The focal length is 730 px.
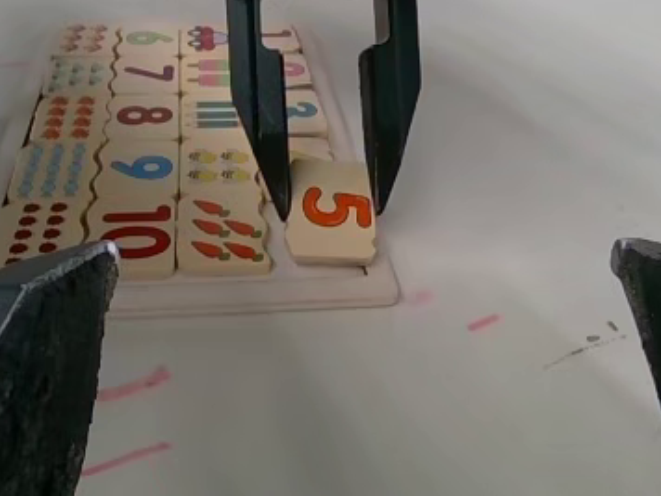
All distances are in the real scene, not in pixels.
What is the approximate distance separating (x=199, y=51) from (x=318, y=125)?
8.8 centimetres

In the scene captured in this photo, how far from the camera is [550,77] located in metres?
0.362

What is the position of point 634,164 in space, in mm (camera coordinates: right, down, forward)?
(123, -34, 301)

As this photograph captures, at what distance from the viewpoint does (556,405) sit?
0.645 feet

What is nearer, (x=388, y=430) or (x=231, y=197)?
(x=388, y=430)

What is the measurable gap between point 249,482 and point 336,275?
76mm

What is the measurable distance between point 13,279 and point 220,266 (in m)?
0.145

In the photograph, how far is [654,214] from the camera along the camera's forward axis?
0.898 ft

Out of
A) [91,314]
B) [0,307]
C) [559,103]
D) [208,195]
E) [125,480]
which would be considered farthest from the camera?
[559,103]

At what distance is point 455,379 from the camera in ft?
0.656

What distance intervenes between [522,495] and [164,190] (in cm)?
14.9

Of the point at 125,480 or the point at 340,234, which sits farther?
the point at 340,234

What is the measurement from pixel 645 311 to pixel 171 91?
0.249 m

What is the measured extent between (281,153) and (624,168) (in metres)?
0.152

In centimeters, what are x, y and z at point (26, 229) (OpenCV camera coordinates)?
(-9.6, -0.6, 22.9)

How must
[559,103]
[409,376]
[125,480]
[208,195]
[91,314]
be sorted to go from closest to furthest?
[91,314] < [125,480] < [409,376] < [208,195] < [559,103]

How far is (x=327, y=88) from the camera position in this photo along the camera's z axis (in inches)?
12.70

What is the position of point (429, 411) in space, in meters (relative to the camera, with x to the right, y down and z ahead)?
(0.025, 0.042, 0.191)

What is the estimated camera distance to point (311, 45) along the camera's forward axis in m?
0.359

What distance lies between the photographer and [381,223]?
0.824 ft

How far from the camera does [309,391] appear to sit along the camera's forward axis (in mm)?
192

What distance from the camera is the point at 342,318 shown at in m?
0.214
